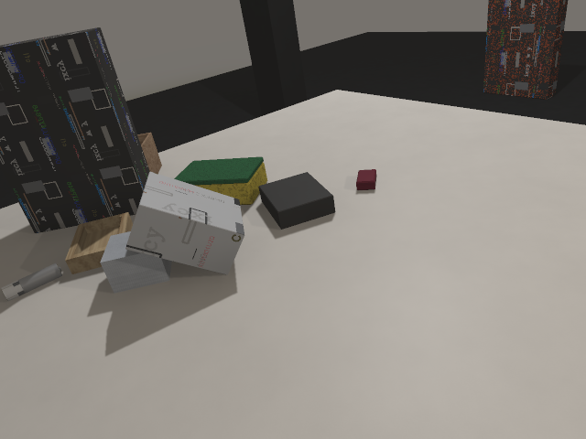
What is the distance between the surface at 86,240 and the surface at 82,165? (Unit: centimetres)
8.6
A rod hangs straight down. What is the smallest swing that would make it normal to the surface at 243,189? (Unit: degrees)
88
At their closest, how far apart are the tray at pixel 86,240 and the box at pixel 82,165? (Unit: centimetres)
2.7
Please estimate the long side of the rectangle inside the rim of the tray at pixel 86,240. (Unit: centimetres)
6.3
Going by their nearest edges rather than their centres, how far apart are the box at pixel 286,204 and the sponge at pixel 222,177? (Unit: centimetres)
0.8
